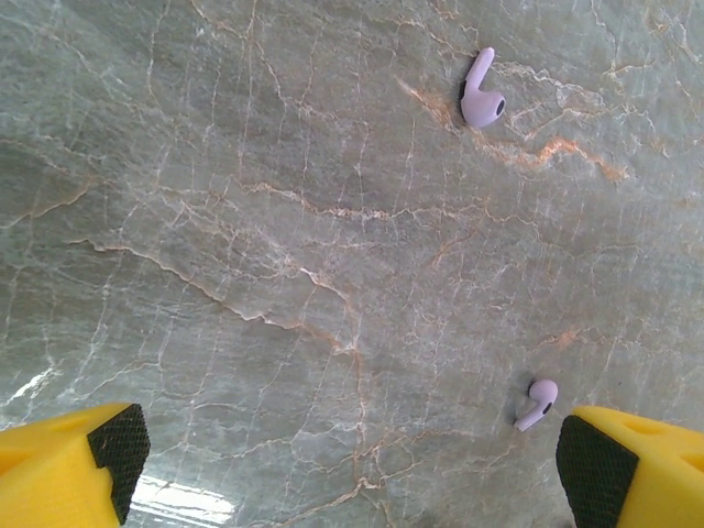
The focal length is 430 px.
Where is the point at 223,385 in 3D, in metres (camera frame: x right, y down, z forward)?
(-0.042, 0.041, 0.146)

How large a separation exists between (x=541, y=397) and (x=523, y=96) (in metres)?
0.16

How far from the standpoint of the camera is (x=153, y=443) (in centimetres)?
13.7

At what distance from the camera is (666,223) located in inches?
11.84

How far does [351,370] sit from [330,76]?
11.0cm

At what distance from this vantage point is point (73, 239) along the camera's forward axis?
0.377ft

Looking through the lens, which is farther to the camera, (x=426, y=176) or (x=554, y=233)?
(x=554, y=233)

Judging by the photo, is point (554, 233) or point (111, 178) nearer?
point (111, 178)

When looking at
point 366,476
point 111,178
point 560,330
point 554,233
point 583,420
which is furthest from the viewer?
point 560,330

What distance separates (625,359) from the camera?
307 millimetres

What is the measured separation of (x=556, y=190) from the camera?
22.5cm

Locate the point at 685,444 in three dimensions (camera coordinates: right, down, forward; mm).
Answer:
(55, 29, 69)

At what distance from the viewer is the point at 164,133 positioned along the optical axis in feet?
0.40

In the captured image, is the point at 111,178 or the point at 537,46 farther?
the point at 537,46

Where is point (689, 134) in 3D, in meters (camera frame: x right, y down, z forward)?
(0.235, -0.089, 0.294)

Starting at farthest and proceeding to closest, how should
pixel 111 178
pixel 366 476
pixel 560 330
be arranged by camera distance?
pixel 560 330 > pixel 366 476 > pixel 111 178

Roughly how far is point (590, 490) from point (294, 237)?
4.26 inches

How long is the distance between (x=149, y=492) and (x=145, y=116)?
0.12m

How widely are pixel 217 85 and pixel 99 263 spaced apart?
0.06 meters

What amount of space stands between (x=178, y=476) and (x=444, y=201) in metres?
0.14

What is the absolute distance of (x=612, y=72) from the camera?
0.23 m

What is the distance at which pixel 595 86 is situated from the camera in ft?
0.74

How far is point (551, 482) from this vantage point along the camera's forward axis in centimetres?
28.3
